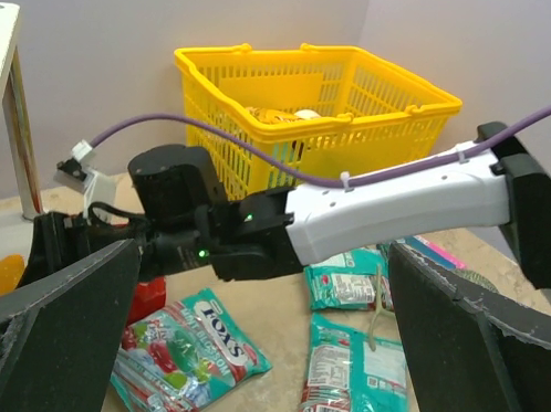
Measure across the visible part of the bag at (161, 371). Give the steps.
Actual size ~ 15.7 cm
Opposite edges: (121, 398), (234, 324)
Size in pixels = sqrt((234 - 121)**2 + (398 - 324)**2) = 135 px
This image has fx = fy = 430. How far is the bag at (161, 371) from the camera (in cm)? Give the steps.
Depth = focal length * actual size / size in pixels = 430 * 15.7 / 135 = 50.0 cm
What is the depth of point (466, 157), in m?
0.349
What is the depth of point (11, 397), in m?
0.079
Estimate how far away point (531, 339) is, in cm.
6.9
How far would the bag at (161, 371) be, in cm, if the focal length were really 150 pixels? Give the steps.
Depth = focal length * actual size / size in pixels = 150 * 15.7 / 135 = 17.4 cm
